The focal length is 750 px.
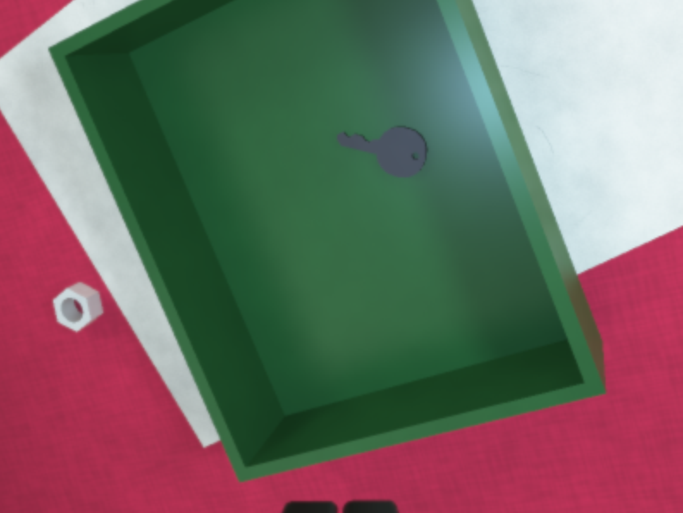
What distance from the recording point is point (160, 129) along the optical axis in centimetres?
44.7

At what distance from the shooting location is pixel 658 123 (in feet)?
1.21

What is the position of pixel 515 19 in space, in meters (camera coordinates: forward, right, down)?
(0.373, 0.089, -0.121)

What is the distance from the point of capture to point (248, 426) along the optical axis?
0.44 metres

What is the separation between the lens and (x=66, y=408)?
0.54m

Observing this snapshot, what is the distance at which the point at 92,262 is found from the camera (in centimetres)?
49.8

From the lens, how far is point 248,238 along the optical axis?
451mm

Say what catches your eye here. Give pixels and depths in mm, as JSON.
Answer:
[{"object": "key", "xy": [393, 150], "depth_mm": 406}, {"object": "bin", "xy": [308, 226], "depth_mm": 437}, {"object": "nut", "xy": [69, 309], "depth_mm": 506}]

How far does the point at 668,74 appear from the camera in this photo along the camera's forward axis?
0.36 metres

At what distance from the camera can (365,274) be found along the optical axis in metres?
0.43
